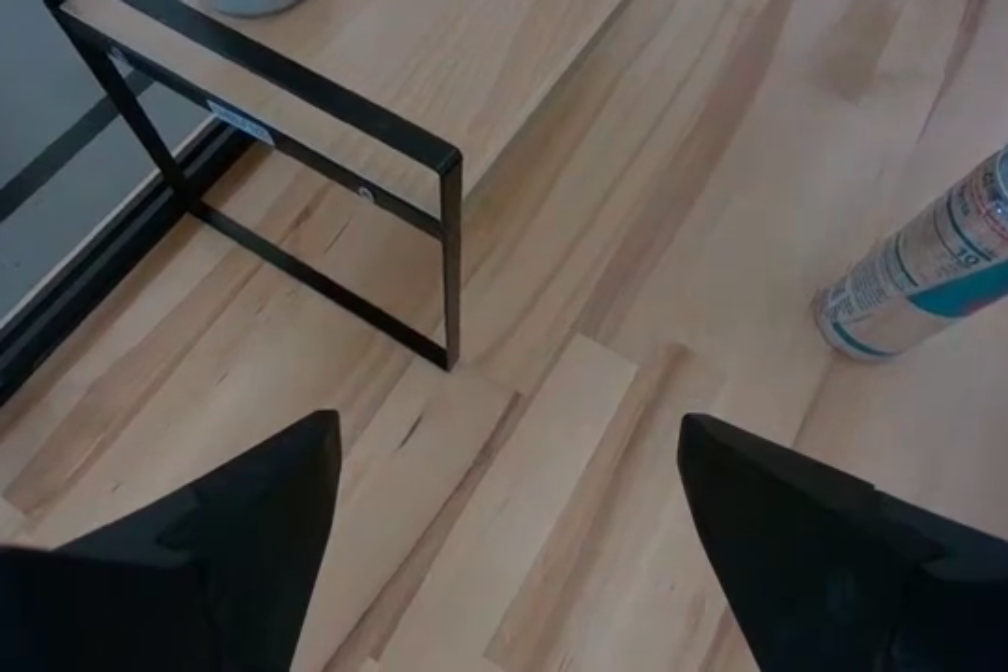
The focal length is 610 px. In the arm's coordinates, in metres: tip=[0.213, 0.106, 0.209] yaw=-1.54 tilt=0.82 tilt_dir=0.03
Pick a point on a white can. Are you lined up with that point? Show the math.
White can: pixel (979, 245)
Where the gripper would land if it went straight down: (490, 576)
Gap right in the image ≈ 0.205 m
Gap up in the image ≈ 0.120 m
Image right, in the arm's axes = (cos(yaw), sin(yaw)) = (cos(-1.54), sin(-1.54)) = (0.031, -1.000)
Image up, in the arm's axes = (-sin(yaw), cos(yaw)) = (1.000, 0.031)
Move = gap right · image right + gap up · image up = 0.205 · (0.031, -1.000) + 0.120 · (1.000, 0.031) = (0.126, -0.201) m
New position = tip + move = (0.213, 0.106) + (0.126, -0.201) = (0.339, -0.095) m
Distance to move = √(0.126² + (-0.201)²) = 0.237 m
Lined up (within 0.02 m)? 0.237 ≥ 0.02, so no
